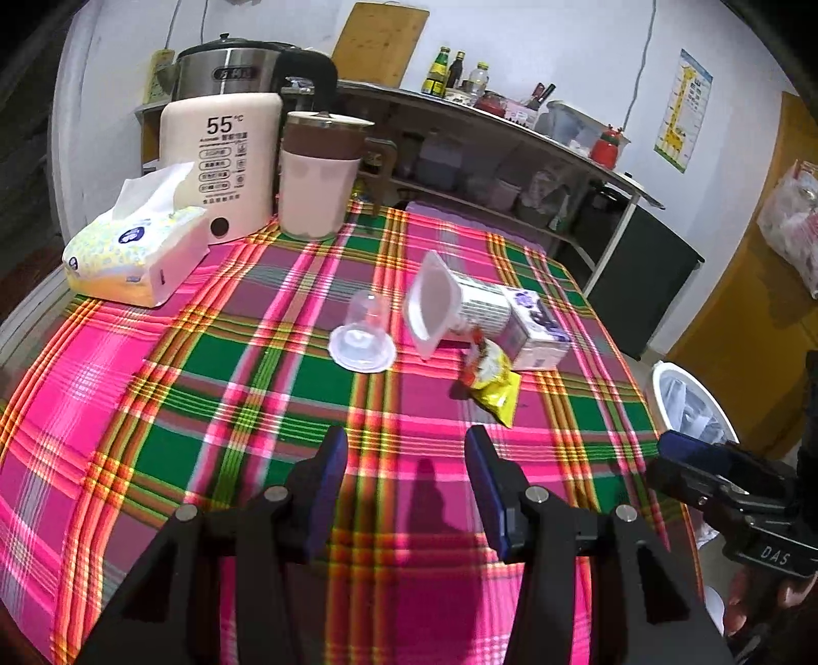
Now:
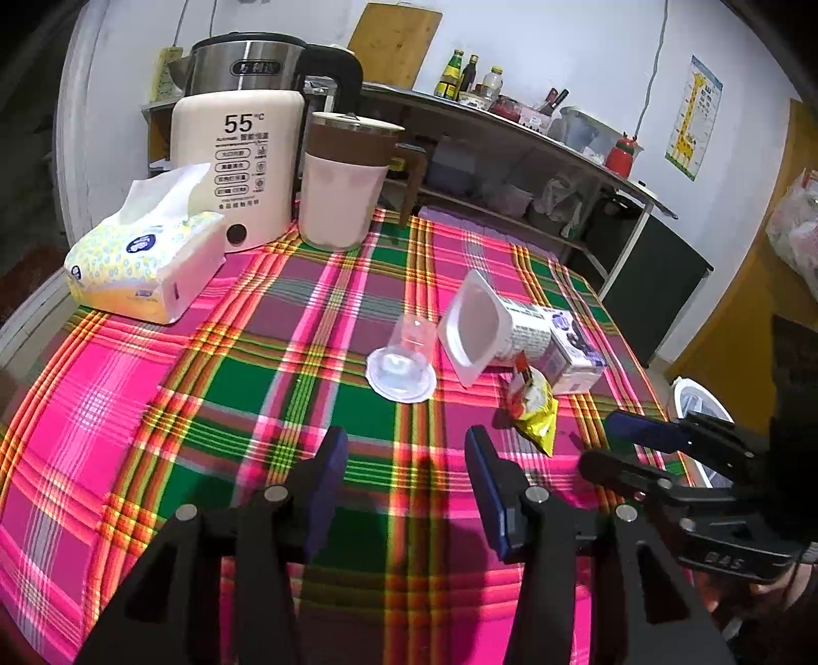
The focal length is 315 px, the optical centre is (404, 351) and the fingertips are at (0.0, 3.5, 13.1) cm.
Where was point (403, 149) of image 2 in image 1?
[374, 143]
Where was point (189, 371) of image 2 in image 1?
[171, 346]
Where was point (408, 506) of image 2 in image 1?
[360, 465]
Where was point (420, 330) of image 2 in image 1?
[373, 304]
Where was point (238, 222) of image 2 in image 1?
[221, 216]
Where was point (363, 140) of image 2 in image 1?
[335, 136]
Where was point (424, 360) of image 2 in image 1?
[385, 335]
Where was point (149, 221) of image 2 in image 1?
[139, 215]
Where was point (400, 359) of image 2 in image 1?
[362, 335]
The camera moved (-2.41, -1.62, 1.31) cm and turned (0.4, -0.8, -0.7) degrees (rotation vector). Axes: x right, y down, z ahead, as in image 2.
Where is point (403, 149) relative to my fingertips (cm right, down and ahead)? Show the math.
In image 1: (374, 143)
Lens distortion: too large to triangulate
Depth by eye ≈ 25.8 cm
Right of the camera ≈ -0.1 cm
Down from the camera ≈ -19.5 cm
From the fingertips = (right, down, depth) − fingertips = (-0.1, -19.5, 25.8) − (0.0, 3.5, 13.1) = (-0.1, -23.0, 12.7) cm
Between the fingers? no
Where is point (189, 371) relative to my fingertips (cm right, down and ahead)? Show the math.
In image 1: (171, 346)
Lens distortion: too large to triangulate
Depth by eye ≈ 16.0 cm
Right of the camera ≈ -13.1 cm
Down from the camera ≈ 1.2 cm
From the fingertips = (right, down, depth) − fingertips = (-13.1, 1.2, 16.0) − (0.0, 3.5, 13.1) = (-13.1, -2.3, 2.9) cm
Between the fingers? no
